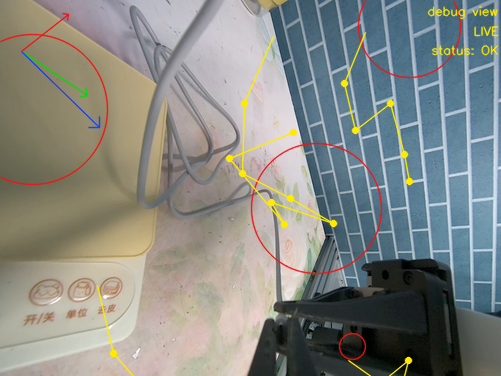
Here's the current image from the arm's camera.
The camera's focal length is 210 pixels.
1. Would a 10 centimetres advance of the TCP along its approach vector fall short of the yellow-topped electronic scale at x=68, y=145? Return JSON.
{"value": false}
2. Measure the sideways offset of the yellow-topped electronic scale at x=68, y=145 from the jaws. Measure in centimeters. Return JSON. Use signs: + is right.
{"right_cm": -12.1}
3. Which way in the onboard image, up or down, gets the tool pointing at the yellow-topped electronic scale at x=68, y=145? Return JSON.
{"value": "up"}
